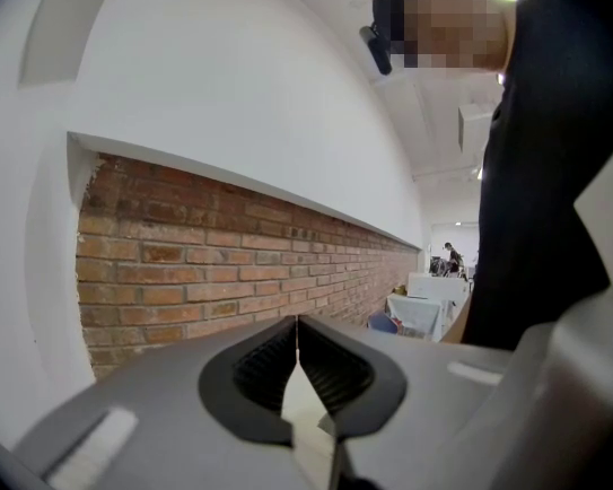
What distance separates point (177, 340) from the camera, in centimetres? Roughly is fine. 39
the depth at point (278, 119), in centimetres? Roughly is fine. 47
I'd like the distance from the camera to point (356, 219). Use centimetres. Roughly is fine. 93
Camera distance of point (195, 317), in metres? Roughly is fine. 0.44
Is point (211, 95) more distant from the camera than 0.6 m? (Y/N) N.
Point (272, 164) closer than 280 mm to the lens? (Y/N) N.
